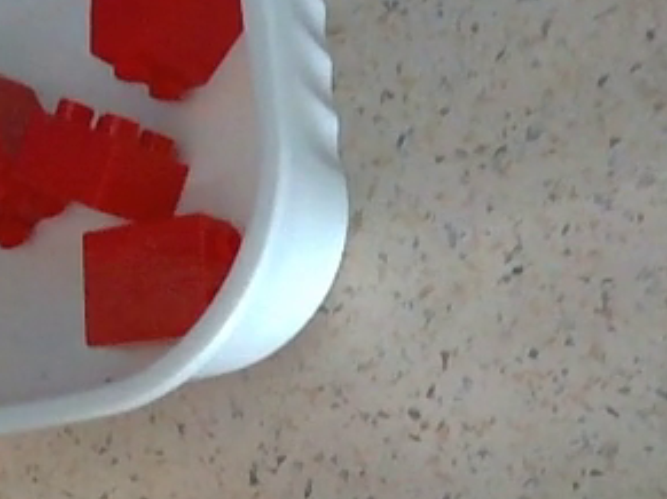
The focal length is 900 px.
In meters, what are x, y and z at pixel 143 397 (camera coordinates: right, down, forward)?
(-0.037, 0.029, 0.176)

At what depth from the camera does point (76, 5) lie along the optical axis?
0.278 metres

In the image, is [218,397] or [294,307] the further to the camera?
[218,397]

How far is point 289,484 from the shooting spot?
23.1cm

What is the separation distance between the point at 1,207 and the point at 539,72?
0.149m

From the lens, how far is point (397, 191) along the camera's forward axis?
0.231 m

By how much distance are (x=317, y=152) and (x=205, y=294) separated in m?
0.051

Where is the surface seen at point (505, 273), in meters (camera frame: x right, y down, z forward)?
(0.042, 0.006, 0.217)

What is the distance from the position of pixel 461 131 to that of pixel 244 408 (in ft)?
0.303

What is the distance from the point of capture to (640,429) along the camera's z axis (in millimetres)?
199

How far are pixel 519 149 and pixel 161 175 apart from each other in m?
0.094

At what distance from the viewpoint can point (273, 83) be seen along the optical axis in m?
0.174

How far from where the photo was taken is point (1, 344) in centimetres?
27.2

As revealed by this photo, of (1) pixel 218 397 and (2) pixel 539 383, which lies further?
(1) pixel 218 397

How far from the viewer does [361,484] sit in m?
0.223

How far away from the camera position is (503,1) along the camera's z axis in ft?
0.747

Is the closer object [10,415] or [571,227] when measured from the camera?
[10,415]

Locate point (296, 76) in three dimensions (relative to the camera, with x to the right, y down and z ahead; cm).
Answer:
(-0.8, -3.6, 19.3)

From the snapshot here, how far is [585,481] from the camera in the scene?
0.202 metres

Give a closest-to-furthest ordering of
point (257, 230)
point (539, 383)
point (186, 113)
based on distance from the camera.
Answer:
1. point (257, 230)
2. point (539, 383)
3. point (186, 113)

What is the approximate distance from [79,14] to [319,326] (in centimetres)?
12.4

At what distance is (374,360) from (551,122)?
0.240ft

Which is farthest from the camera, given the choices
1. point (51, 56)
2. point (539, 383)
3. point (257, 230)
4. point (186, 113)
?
point (51, 56)
